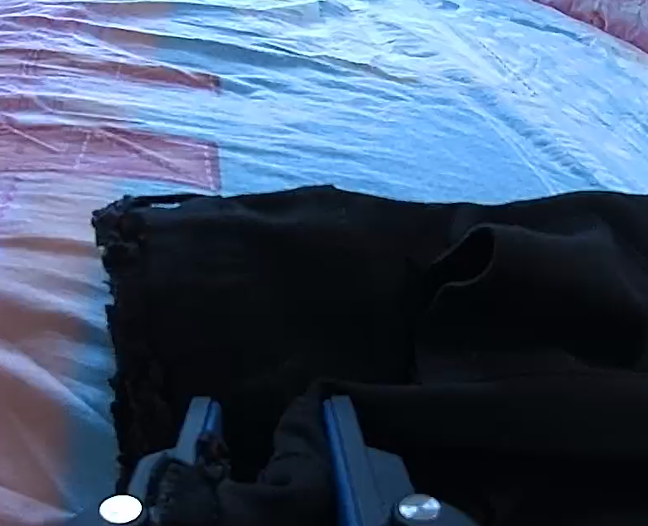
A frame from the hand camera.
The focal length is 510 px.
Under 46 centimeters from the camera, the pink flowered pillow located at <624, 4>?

no

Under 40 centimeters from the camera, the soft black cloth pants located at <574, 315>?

yes

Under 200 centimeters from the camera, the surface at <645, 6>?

yes

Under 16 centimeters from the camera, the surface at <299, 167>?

no

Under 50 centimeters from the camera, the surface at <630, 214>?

yes

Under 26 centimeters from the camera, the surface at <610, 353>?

yes

